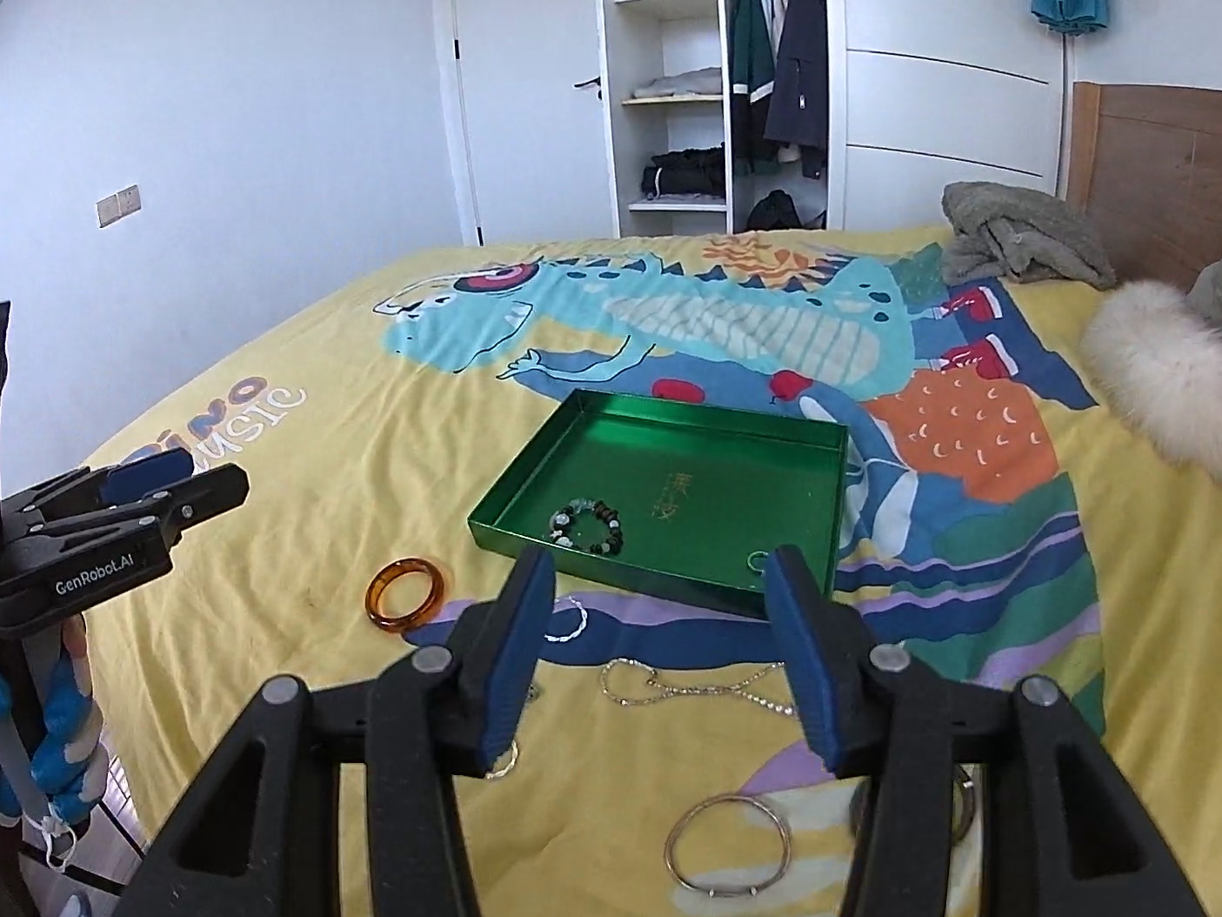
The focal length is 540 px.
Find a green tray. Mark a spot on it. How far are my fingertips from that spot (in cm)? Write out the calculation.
Where the fingertips would meet: at (664, 561), depth ≈ 12.9 cm
Green tray: at (704, 486), depth ≈ 49.7 cm
Ahead = object depth − fingertip depth = 49.7 − 12.9 = 36.8 cm
Right of the fingertips ≈ 4.0 cm
Down from the fingertips ≈ 3.1 cm
Straight-line distance = √(ahead² + right² + down²) = √(36.8² + 4.0² + 3.1²) = 37.1 cm
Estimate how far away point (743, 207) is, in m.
1.733
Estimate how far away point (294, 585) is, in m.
0.398
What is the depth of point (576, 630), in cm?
37.0
